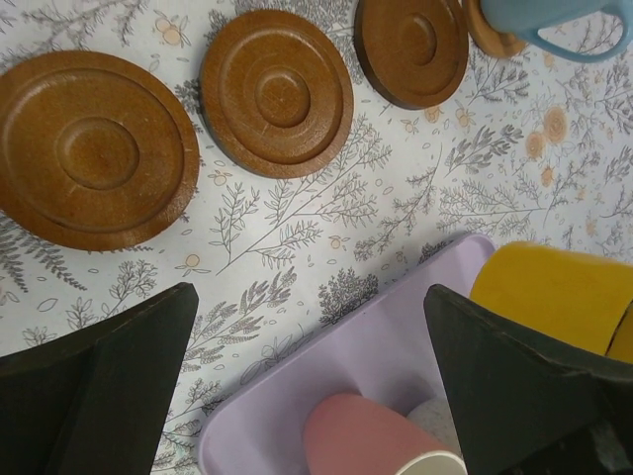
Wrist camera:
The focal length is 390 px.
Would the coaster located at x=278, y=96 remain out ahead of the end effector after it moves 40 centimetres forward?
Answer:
No.
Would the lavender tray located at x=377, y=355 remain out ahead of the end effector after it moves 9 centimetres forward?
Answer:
No.
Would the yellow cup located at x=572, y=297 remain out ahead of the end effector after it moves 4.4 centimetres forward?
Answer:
No.
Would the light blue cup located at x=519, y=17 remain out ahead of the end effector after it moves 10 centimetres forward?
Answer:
Yes.
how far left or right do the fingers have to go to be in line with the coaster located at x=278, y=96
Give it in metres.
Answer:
0.023 metres to the left.
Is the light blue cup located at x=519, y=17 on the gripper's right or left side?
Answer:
Right.
